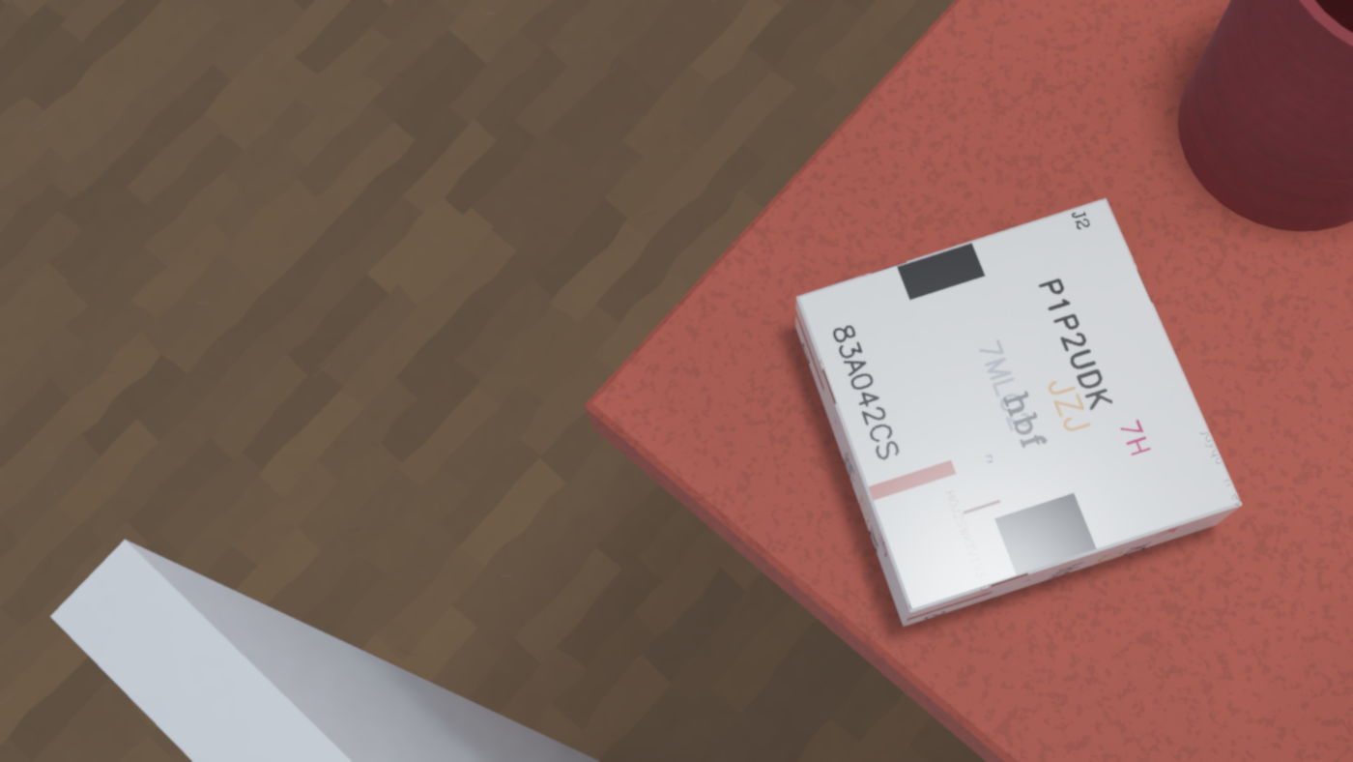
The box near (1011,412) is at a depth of 40.0 centimetres.
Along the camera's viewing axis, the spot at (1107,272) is 41.0 centimetres out.
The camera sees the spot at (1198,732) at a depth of 39.7 centimetres.
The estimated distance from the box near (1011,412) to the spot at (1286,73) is 11.0 centimetres.
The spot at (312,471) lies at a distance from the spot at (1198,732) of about 84.5 centimetres.
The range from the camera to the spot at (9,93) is 125.2 centimetres.
